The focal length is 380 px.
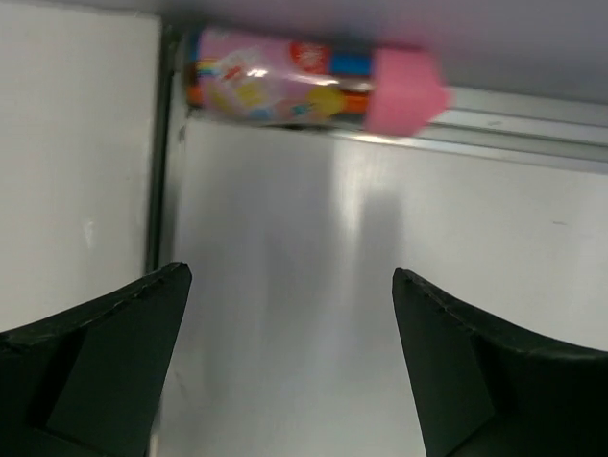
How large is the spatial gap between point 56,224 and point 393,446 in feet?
0.768

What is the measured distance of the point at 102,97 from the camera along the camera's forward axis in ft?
0.643

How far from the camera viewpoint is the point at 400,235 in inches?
8.18

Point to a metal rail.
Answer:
[534, 117]

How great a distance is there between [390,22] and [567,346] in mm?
148

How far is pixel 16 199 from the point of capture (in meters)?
0.207

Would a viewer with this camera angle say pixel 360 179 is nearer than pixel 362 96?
No

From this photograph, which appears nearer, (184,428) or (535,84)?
(535,84)

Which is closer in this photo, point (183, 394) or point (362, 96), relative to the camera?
point (362, 96)

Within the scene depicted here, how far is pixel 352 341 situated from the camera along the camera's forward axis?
217 mm

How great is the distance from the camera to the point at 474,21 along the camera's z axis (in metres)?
0.154

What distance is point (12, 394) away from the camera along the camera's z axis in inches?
2.41

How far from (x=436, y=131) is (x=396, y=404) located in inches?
6.25

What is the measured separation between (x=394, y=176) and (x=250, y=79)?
89mm

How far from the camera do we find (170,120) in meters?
0.205

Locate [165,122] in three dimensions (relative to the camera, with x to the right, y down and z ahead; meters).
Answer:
(-0.075, -0.057, 0.203)

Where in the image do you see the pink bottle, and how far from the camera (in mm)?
(313, 79), 176 mm

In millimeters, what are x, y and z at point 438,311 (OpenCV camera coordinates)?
(35, 21, 97)

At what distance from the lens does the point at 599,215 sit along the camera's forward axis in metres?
0.202
